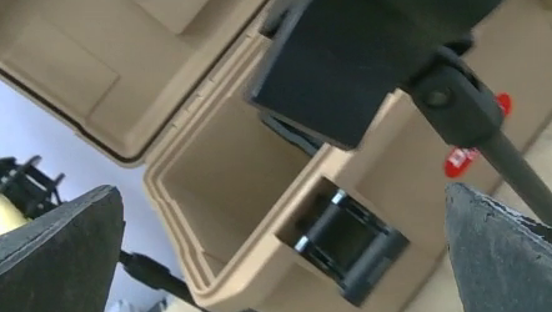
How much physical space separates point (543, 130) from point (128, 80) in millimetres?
399

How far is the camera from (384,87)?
0.165 meters

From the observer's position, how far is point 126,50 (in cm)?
54.9

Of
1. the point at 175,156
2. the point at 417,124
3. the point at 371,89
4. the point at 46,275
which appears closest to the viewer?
the point at 46,275

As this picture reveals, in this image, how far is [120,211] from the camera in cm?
15.2

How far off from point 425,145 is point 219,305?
0.182 metres

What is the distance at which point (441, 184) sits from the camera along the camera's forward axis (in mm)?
419

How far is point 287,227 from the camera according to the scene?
355 mm

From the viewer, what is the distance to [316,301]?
401mm

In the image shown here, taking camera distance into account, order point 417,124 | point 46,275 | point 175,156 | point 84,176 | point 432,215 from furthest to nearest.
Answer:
point 84,176 → point 175,156 → point 432,215 → point 417,124 → point 46,275

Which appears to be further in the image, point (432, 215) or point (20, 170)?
point (432, 215)

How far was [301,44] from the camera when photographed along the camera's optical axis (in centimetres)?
15.2

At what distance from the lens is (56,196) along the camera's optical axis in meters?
0.399

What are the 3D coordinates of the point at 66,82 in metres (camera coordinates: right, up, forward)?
(-0.208, 0.073, 0.537)

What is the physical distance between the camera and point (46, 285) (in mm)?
108

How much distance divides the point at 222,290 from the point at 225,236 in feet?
0.472

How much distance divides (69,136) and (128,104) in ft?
0.399

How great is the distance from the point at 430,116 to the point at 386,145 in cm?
17.0

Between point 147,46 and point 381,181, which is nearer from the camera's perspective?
point 381,181

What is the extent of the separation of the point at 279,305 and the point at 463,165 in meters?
0.178

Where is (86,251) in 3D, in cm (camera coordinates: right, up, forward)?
(-4.4, -2.2, 12.7)

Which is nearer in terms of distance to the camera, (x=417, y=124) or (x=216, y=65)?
(x=417, y=124)

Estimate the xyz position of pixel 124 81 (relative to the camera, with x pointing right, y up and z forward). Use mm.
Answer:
(-156, 77, 558)
